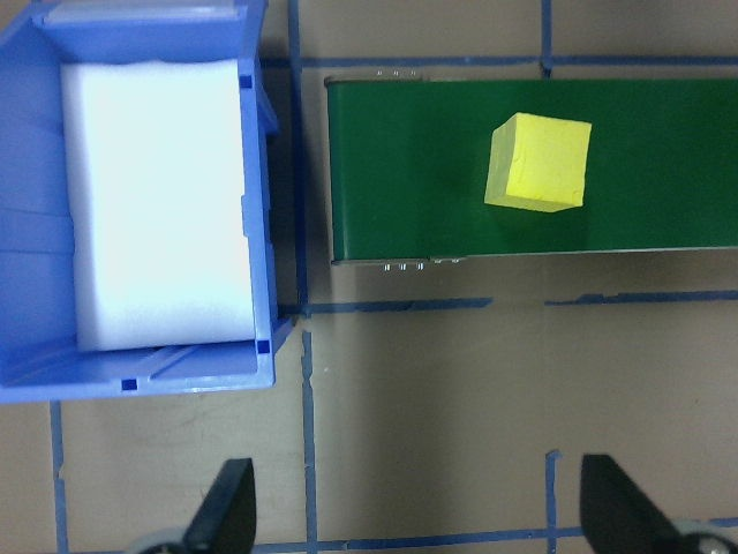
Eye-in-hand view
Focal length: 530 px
The distance from the camera to point 697,149 is 18.0 in.
The distance from the camera to point 202,341 is 18.9 in.
The distance from the camera to point 302,114 is 20.2 in.
